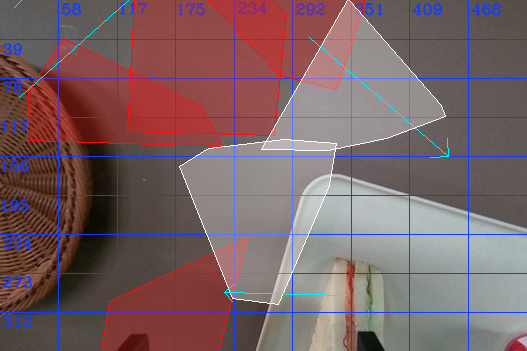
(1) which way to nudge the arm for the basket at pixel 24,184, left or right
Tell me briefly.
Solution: Confirmed: left.
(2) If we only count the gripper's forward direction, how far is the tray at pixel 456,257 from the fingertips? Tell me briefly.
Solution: Something like 168 mm.
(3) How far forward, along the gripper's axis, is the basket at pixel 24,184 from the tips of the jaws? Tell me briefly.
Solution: I'd say 238 mm.
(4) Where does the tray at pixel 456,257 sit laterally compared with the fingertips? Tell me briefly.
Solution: 184 mm right, approximately.
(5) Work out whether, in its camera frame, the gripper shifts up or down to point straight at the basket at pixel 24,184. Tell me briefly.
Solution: Needs to go up.
